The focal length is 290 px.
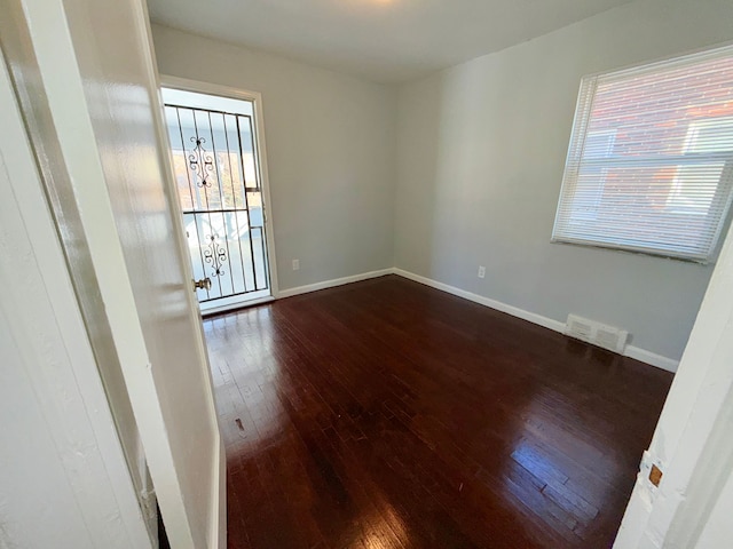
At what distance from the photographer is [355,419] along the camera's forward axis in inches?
65.8

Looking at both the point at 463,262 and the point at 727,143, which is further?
the point at 463,262

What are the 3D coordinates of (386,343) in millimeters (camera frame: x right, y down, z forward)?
(171, 590, 2477)

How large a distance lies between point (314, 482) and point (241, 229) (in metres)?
3.46

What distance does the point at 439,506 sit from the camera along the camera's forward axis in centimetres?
122

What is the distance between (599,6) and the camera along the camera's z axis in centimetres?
200

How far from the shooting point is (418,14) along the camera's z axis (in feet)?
6.98

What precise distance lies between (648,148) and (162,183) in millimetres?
2898

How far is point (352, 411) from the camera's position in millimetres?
1729

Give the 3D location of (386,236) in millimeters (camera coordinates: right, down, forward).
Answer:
(293, -560, 4246)

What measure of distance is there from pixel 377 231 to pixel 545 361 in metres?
2.59

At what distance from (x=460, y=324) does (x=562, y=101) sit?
2076 mm

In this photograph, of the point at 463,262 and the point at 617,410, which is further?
the point at 463,262

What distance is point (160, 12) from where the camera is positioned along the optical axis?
2.10 metres

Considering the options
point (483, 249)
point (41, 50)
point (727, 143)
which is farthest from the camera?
point (483, 249)

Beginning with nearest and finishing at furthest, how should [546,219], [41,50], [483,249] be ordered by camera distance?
[41,50]
[546,219]
[483,249]

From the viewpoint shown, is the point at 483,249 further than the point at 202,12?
Yes

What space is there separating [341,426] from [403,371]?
2.14 ft

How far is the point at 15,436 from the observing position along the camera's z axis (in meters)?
0.43

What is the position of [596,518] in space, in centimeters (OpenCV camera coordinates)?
(94, 100, 119)

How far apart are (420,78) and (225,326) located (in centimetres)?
352

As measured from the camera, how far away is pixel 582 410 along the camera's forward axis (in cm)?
177

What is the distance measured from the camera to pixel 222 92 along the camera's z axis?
8.70ft
